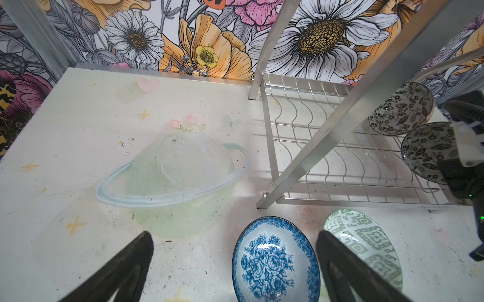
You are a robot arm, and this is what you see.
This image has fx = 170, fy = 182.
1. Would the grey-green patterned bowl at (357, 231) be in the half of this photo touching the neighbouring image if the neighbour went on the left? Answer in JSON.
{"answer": "no"}
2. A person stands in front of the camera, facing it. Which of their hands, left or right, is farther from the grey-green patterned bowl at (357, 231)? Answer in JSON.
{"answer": "right"}
